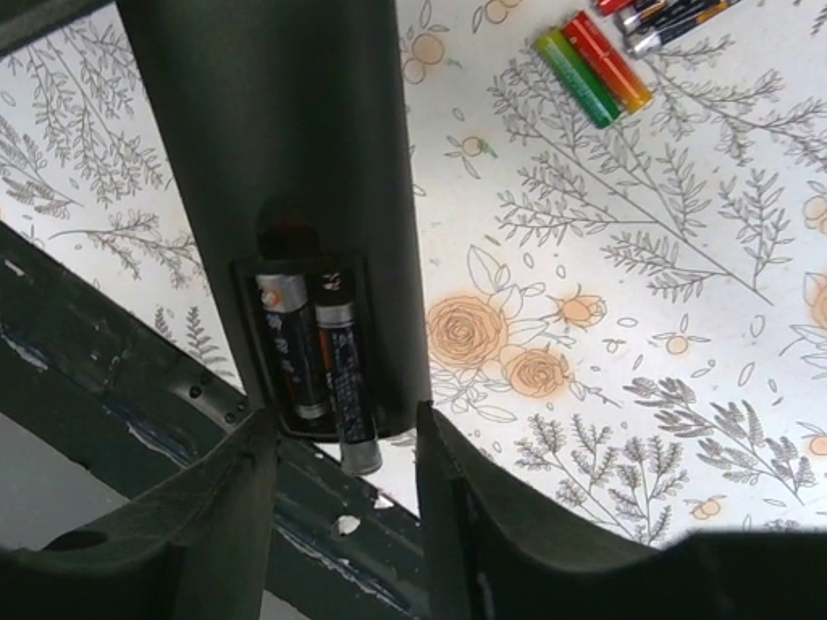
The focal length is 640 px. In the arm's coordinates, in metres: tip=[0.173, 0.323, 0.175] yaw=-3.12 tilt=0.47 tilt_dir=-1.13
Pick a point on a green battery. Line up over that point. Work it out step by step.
Green battery: pixel (558, 52)
Spot straight below the gripper: (346, 422)
Offset right in the image ≈ 0.050 m
Offset up in the image ≈ 0.077 m
Image right, in the arm's axes = (cos(yaw), sin(yaw)) = (cos(-3.12), sin(-3.12)) = (-1.000, -0.022)
Image up, in the arm's axes = (-sin(yaw), cos(yaw)) = (0.022, -1.000)
Move = offset right · image right + offset up · image up = 0.050 · (-1.000, -0.022) + 0.077 · (0.022, -1.000) = (-0.048, -0.078) m
Target = tip + move = (0.173, 0.323) + (-0.048, -0.078) = (0.125, 0.245) m
Distance to move = √((-0.048)² + (-0.078)²) = 0.092 m
Lined up to begin with (within 0.02 m)? 0.092 ≥ 0.02, so no
